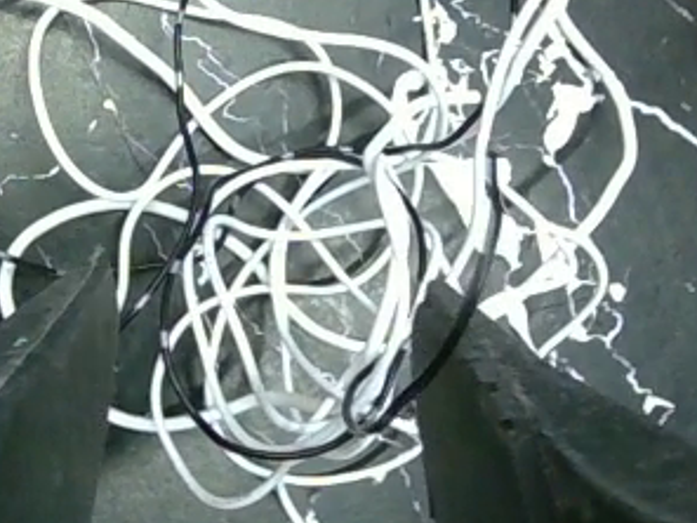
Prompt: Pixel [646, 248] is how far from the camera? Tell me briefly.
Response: Approximately 25.2 cm.

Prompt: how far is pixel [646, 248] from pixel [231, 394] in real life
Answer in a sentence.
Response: They're about 10.6 cm apart.

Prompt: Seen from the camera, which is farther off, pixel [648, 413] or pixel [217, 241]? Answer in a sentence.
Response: I think pixel [648, 413].

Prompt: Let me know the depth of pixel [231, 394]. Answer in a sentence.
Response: It's 22.0 cm away.

